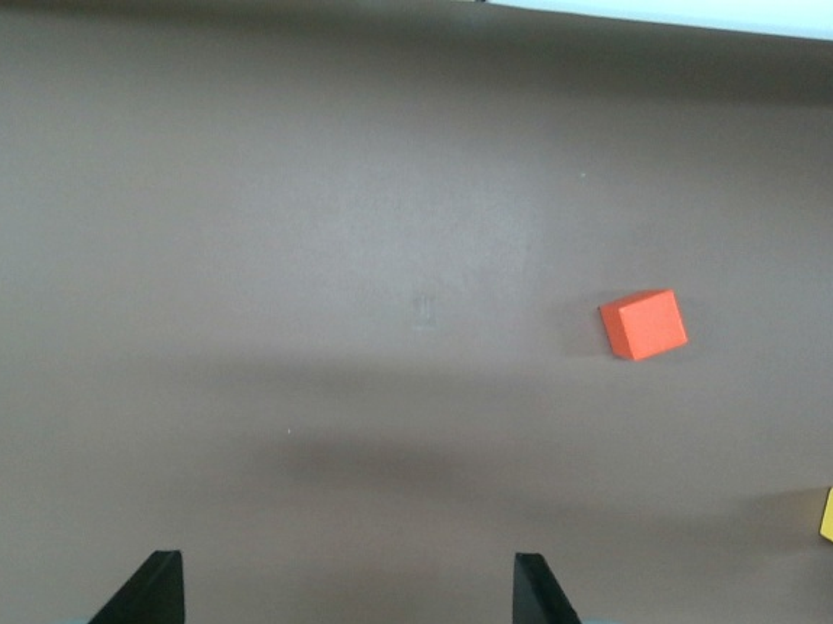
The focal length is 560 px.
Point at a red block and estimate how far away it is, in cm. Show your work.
Pixel: (643, 322)
Opposite edges: (634, 295), (653, 354)
Apparent size = √((653 - 634)² + (354 - 295)²) = 62 px
Physical size ≈ 5.4 cm
Depth = focal length × physical size / apparent size = 560 × 5.4 / 62 = 48.8 cm
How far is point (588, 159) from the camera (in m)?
0.52
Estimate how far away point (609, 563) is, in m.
0.56
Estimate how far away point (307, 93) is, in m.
0.51
